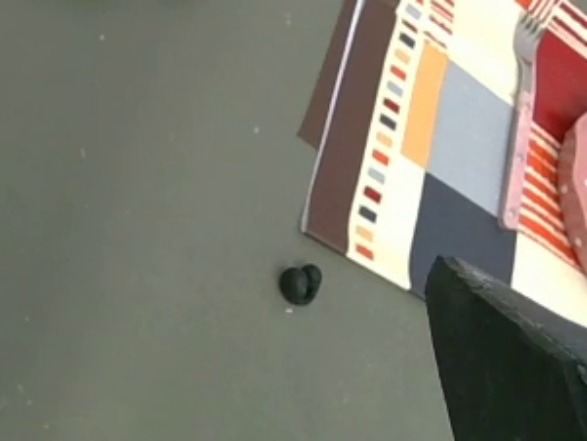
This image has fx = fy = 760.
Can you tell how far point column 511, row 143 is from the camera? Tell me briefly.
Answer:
Depth: 58.6 centimeters.
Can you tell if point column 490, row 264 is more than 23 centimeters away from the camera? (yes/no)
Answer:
yes
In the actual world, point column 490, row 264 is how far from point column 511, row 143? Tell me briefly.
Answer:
Roughly 10.1 centimeters in a straight line.
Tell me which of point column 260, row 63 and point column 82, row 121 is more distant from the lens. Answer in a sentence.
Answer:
Point column 260, row 63 is farther.
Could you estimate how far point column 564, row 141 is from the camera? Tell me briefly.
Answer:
Around 61.9 centimeters.
